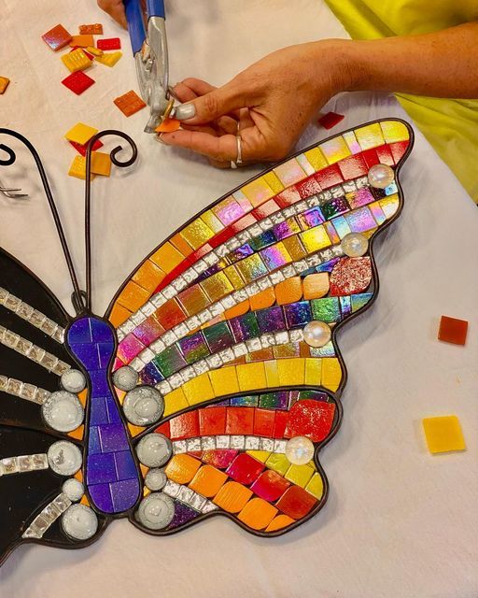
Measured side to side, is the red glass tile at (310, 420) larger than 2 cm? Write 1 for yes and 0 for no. 1
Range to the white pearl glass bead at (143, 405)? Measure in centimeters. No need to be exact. 70 cm
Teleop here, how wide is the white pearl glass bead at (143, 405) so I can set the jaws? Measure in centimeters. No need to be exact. 3 cm
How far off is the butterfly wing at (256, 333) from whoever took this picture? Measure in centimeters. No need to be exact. 72 cm
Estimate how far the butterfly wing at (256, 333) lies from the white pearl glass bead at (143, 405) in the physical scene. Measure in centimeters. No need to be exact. 10 cm
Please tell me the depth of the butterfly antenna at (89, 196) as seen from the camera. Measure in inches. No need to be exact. 31 in
